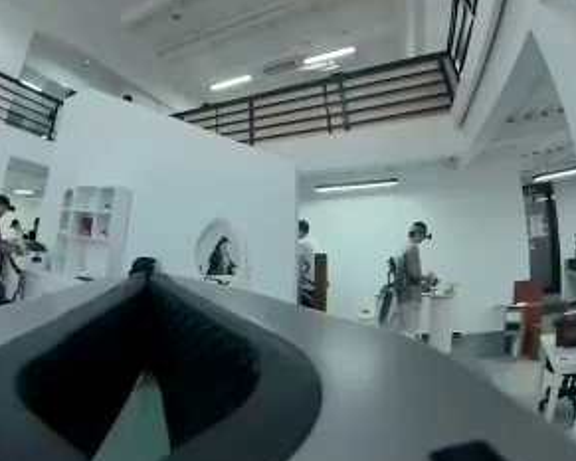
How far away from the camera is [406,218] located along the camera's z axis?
5.395m

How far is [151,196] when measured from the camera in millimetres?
3284

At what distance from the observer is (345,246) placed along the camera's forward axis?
18.509ft

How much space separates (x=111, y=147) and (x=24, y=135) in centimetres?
192.8

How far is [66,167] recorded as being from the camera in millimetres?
3878

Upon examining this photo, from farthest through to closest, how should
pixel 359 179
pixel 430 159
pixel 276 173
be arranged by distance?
pixel 359 179
pixel 430 159
pixel 276 173

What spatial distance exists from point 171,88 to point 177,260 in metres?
6.708

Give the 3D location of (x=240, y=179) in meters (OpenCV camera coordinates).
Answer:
(-0.447, -0.493, 2.965)

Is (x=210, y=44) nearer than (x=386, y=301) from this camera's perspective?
No

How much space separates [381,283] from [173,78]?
7.404 m

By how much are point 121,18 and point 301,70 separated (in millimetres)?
5104

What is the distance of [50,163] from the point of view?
4.085m

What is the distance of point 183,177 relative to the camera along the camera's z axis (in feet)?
10.405

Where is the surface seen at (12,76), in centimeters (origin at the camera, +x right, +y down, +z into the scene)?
(-474.7, -255.9, 327.4)

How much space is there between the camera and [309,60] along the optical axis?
7211 mm

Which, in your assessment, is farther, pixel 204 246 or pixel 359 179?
pixel 359 179

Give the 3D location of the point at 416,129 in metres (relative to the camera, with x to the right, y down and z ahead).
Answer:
(1.762, -1.209, 4.061)

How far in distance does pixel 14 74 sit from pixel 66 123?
1489 mm

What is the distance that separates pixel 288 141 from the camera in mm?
4588

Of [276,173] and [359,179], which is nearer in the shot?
[276,173]

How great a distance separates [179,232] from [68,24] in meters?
5.509

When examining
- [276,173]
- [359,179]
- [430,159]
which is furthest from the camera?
[359,179]

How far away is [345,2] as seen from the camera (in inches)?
233.04
